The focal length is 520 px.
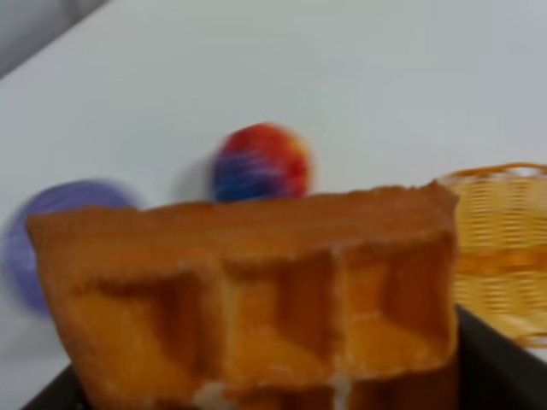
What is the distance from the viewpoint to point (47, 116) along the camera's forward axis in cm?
40.5

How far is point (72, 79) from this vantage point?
0.419 meters

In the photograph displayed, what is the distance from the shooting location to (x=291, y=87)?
42.1 centimetres

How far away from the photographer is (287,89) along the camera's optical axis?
42.0 centimetres

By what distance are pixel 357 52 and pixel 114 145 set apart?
8.33 inches

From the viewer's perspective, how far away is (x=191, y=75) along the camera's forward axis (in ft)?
1.396

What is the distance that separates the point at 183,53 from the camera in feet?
1.420

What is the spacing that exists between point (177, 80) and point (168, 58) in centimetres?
2.3

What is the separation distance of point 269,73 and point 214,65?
4.6 cm

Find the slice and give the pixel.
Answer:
(257, 299)

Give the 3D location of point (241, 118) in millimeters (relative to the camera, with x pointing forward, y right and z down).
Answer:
(411, -25, -66)

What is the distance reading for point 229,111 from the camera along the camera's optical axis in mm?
413

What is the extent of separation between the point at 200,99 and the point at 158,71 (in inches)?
1.71

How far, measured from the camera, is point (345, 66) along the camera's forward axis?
1.412 feet

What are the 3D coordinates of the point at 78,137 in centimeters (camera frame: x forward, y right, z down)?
(39.9, -14.8, -4.9)
